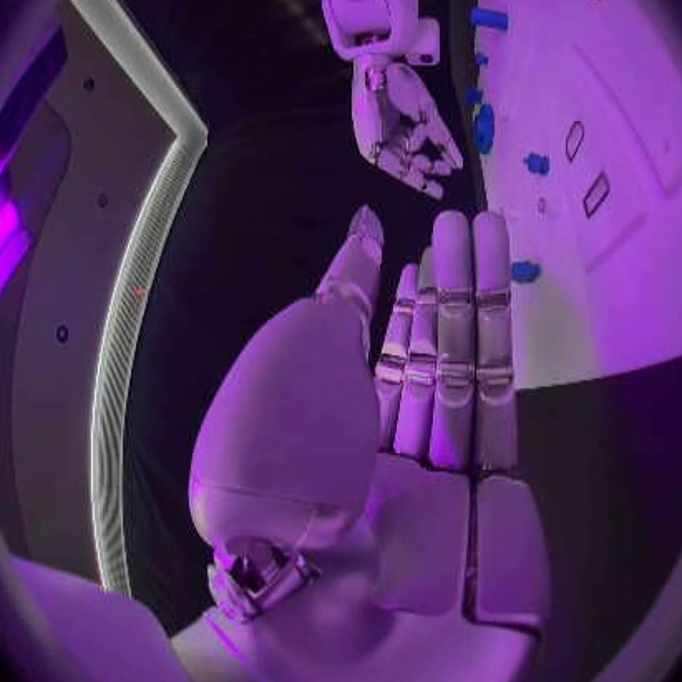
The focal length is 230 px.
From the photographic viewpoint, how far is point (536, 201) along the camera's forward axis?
0.425 ft

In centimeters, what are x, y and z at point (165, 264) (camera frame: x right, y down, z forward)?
(-92.2, -29.8, 93.4)

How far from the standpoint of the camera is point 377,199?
0.638 meters

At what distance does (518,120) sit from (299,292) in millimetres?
614

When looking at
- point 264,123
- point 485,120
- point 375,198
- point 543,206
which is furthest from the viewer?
point 264,123

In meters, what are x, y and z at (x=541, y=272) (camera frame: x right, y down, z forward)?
(0.164, -0.042, 0.134)

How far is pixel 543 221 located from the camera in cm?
12.4

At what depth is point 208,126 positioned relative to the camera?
3.484ft

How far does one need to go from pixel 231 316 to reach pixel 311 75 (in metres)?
1.010

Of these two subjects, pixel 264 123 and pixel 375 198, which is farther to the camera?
pixel 264 123

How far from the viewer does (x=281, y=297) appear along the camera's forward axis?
2.227 feet

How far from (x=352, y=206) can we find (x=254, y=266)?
374 mm

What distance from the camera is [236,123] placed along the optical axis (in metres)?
1.012

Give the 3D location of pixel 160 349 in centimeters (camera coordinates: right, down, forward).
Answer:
(-81.8, 4.5, 82.7)

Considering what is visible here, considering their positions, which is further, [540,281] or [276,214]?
[276,214]

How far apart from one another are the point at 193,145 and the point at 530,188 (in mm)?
1677

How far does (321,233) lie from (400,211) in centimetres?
25.6

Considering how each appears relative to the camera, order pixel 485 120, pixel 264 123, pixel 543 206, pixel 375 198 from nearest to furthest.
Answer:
pixel 543 206 < pixel 485 120 < pixel 375 198 < pixel 264 123

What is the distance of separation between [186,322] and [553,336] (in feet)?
3.424

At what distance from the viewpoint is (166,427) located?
74.8 centimetres

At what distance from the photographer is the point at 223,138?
1.023m

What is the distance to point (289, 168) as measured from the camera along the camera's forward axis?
0.782 metres
